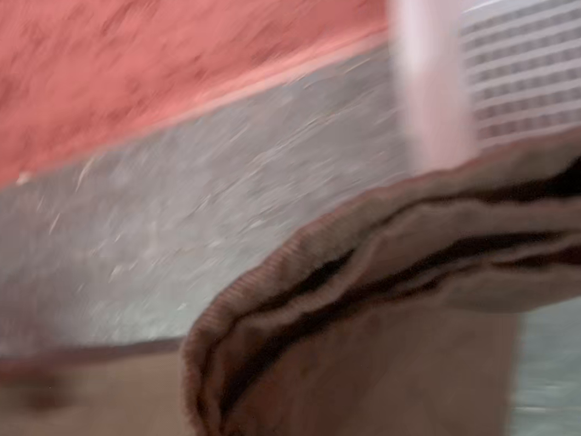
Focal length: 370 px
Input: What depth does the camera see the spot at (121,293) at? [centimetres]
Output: 36.4 cm.
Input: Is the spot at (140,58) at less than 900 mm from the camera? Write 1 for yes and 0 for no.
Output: 1
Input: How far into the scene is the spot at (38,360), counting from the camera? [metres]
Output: 0.359 m.
